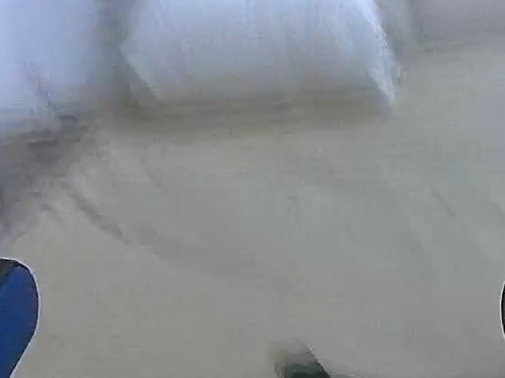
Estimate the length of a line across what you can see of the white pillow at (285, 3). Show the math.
Actual size ≈ 53.0 cm
Edge pixels: (132, 7), (374, 2)
Size in pixels = √((374 − 132)² + (7 − 2)²) = 242 px
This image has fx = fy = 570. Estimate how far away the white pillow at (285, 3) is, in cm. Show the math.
Distance from the camera = focal length × actual size / size in pixels = 570 × 53.0 / 242 = 124.8 cm
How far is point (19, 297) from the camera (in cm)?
10.1
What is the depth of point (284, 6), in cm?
119.1
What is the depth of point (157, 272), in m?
0.62
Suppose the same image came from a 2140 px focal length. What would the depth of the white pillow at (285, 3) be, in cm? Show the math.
Distance from the camera = focal length × actual size / size in pixels = 2140 × 53.0 / 242 = 468.7 cm
